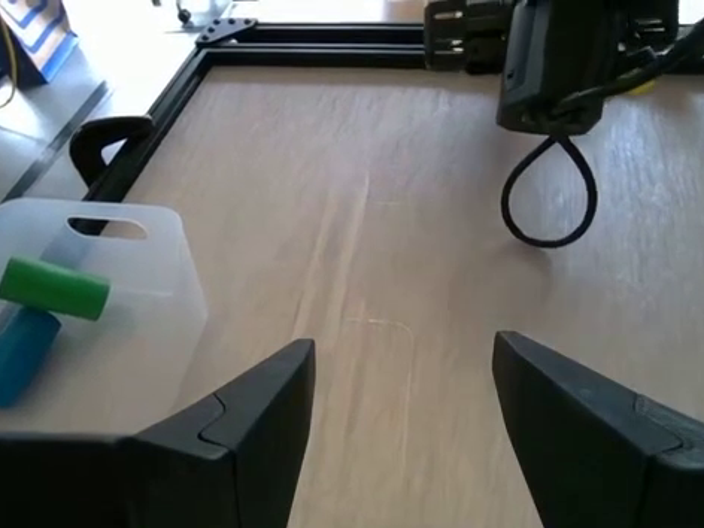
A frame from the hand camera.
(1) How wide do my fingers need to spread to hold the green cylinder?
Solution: 3.0cm
